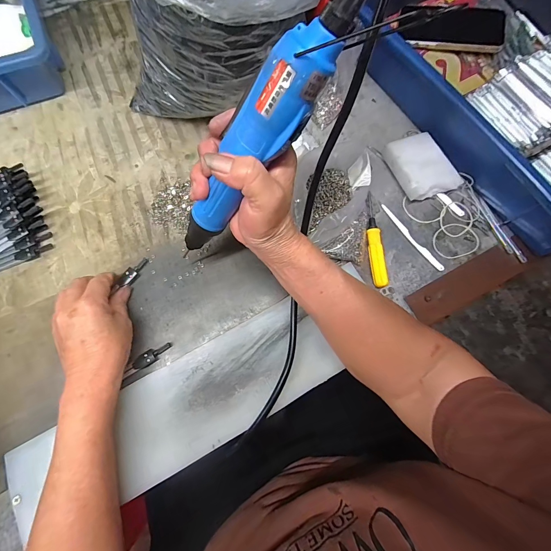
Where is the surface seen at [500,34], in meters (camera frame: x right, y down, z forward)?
(0.307, -0.332, 0.414)

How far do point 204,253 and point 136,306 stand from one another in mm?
98

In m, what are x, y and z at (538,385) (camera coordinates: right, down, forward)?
(0.745, 0.307, 0.938)

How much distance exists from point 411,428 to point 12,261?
1.517ft

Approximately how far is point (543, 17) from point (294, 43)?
21.34 inches

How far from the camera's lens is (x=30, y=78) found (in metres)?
0.355

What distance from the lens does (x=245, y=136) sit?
0.630 ft

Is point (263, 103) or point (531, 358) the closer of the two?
point (263, 103)

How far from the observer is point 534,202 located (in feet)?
1.061

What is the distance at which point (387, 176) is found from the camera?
0.394 m

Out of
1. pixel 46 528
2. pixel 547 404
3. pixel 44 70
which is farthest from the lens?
pixel 547 404

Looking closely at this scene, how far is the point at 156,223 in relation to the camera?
1.198 feet

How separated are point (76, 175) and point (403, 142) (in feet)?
1.375

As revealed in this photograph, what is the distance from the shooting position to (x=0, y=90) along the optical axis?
344 millimetres

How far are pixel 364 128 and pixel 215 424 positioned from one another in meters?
0.407

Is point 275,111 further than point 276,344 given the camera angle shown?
No

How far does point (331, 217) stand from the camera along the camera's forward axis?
34.1cm

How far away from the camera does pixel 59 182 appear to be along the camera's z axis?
372 millimetres

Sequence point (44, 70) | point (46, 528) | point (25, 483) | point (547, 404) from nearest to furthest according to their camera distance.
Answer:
point (46, 528) → point (25, 483) → point (44, 70) → point (547, 404)

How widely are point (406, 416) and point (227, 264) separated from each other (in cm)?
23.5

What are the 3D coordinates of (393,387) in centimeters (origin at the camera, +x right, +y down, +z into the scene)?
(10.4, 9.8, 28.5)

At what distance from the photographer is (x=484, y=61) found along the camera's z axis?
431mm

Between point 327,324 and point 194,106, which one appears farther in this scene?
point 194,106
